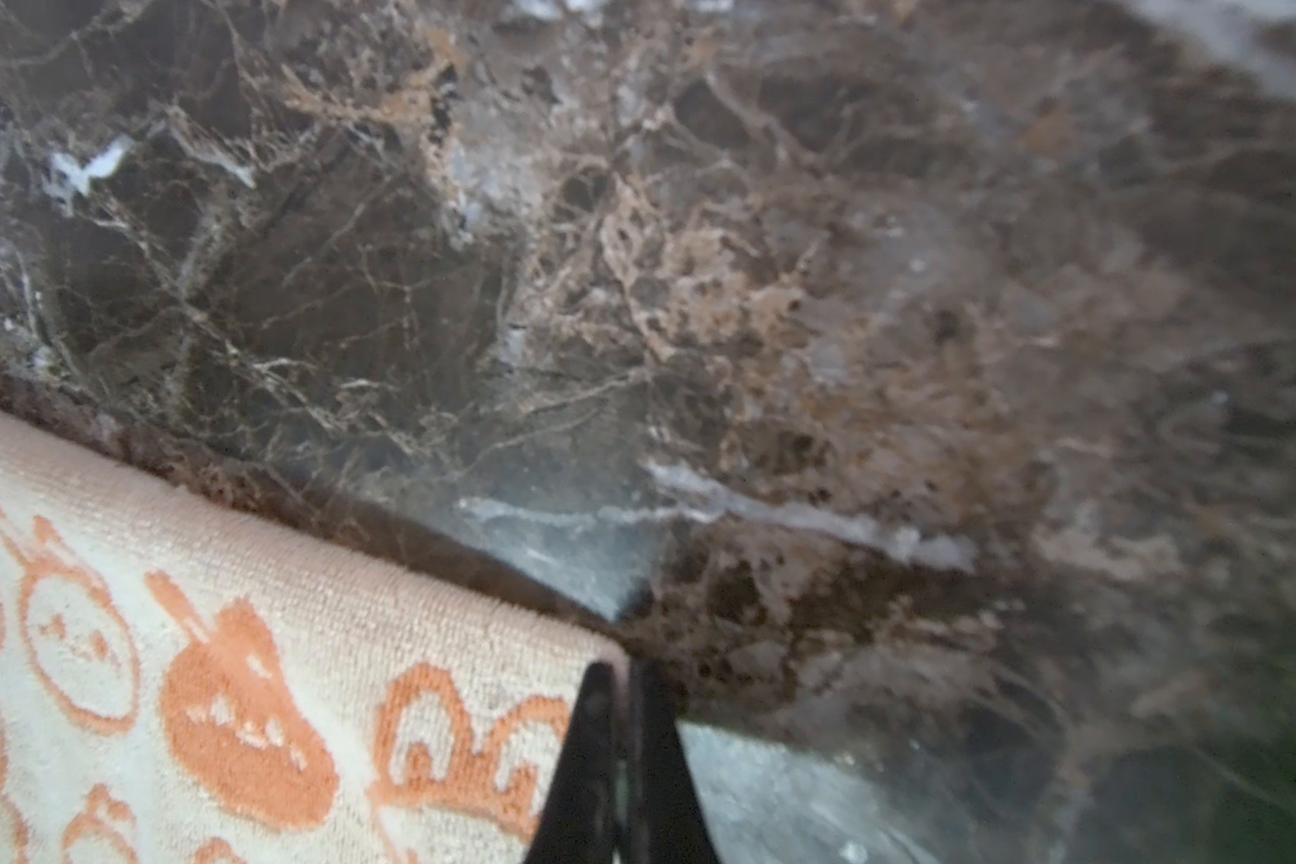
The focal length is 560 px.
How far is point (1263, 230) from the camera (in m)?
0.061
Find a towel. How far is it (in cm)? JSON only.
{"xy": [178, 687], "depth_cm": 13.3}
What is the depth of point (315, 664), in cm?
11.6
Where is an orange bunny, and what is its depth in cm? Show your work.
Pixel: (244, 742)
Edge pixels: (162, 573), (287, 829)
Apparent span = √((287 - 162)² + (829 - 573)²) = 285 px
Real span ≈ 6.2 cm
Depth = focal length · real span / apparent span = 560 · 6.2 / 285 = 12.2 cm
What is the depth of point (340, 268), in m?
0.103
